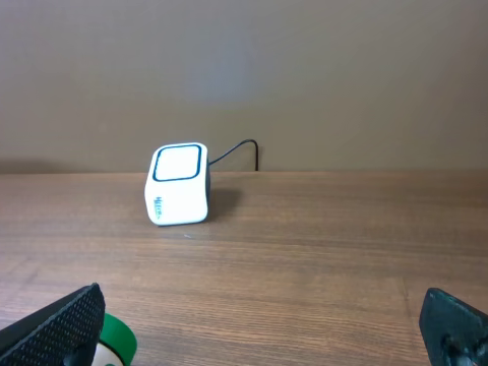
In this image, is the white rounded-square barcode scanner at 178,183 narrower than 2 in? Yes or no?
No.
